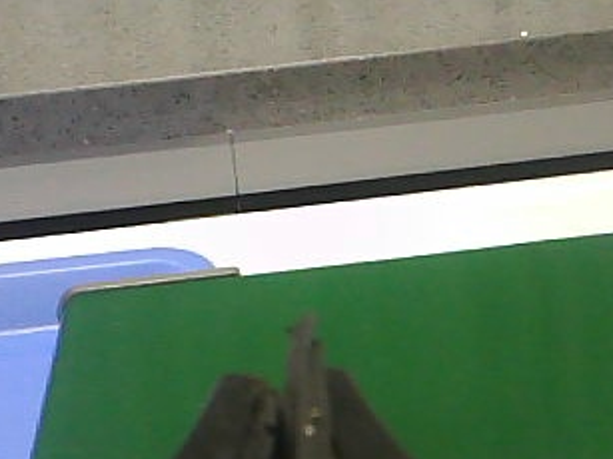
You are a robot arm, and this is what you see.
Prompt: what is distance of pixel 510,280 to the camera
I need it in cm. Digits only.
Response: 41

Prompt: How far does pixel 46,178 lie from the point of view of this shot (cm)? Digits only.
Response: 60

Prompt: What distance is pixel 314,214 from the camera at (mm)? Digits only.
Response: 611

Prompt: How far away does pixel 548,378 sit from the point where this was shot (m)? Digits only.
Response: 0.36

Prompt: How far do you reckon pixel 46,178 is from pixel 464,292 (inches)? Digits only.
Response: 12

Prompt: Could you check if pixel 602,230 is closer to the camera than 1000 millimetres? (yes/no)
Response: yes

